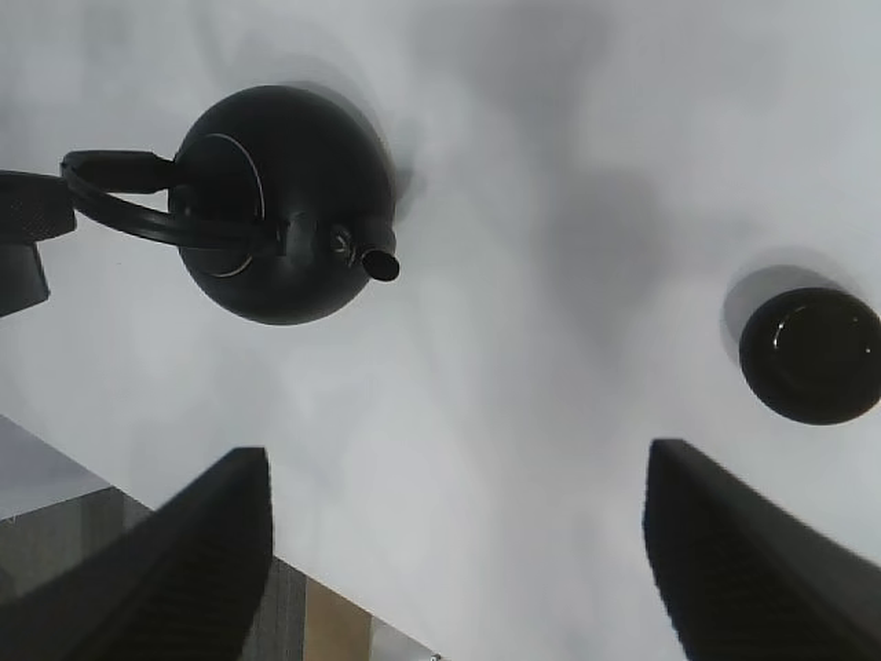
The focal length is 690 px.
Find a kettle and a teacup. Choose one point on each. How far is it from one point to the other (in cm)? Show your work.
Kettle: pixel (282, 207), depth ~ 32.4 cm
Teacup: pixel (811, 353), depth ~ 27.4 cm
Gap across the image ~ 23.0 cm
Depth gap = 32.4 - 27.4 = 5.0 cm
Total distance = sqrt(gap across the image**2 + depth gap**2) = sqrt(23.0**2 + 5.0**2) = 23.5 cm
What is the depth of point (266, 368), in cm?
45.8
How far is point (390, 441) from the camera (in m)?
0.408
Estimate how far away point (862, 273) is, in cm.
27.5
